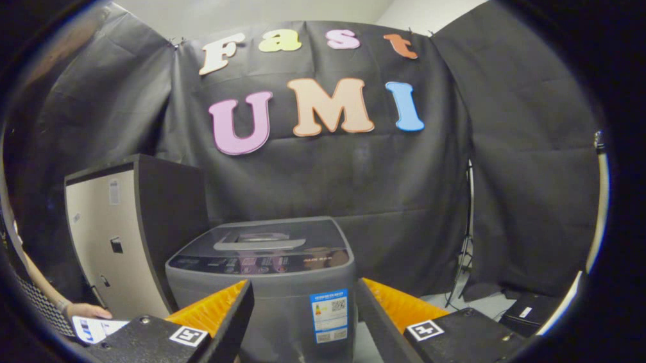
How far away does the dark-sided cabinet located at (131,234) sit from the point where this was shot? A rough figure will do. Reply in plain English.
The dark-sided cabinet located at (131,234) appears at a camera distance of 26 centimetres.

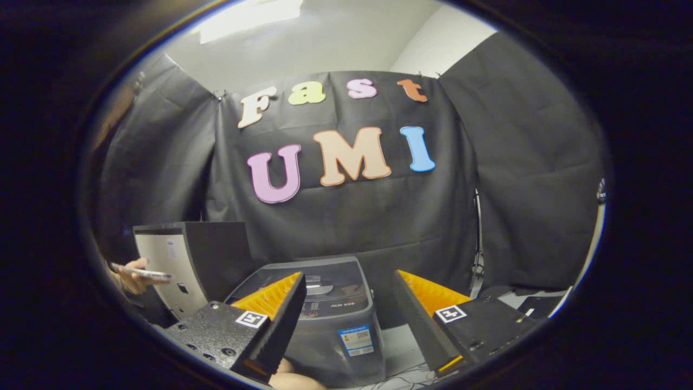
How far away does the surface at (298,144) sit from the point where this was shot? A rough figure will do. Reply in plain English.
The surface at (298,144) appears at a camera distance of 79 centimetres.

